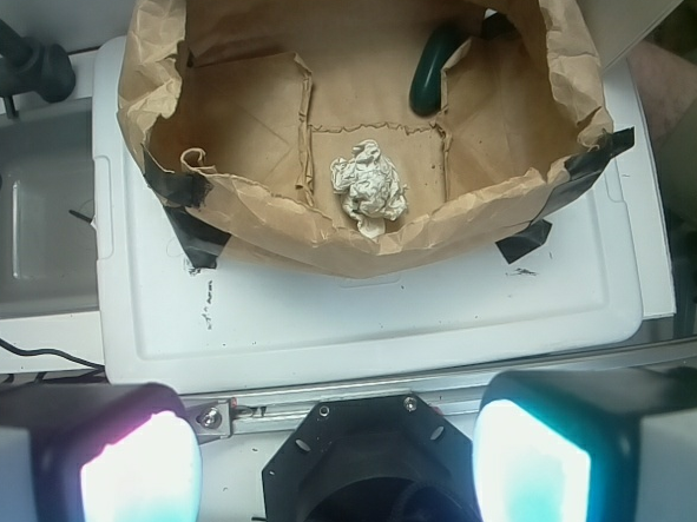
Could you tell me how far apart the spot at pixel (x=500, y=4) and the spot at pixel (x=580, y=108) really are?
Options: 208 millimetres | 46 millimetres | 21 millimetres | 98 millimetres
98 millimetres

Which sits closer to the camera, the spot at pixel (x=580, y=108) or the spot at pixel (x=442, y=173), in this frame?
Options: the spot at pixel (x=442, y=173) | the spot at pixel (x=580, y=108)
the spot at pixel (x=580, y=108)

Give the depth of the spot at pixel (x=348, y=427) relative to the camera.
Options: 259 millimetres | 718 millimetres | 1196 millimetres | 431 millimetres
259 millimetres

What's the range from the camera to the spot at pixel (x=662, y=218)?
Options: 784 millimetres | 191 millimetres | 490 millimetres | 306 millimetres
306 millimetres

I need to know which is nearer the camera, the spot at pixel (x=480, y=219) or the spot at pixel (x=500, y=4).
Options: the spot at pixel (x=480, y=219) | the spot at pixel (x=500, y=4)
the spot at pixel (x=480, y=219)

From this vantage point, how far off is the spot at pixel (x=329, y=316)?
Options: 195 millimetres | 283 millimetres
283 millimetres

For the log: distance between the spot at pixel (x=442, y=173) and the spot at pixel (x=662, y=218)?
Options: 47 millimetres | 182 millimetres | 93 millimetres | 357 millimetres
182 millimetres

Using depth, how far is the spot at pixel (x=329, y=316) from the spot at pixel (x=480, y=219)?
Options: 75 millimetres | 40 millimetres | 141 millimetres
141 millimetres

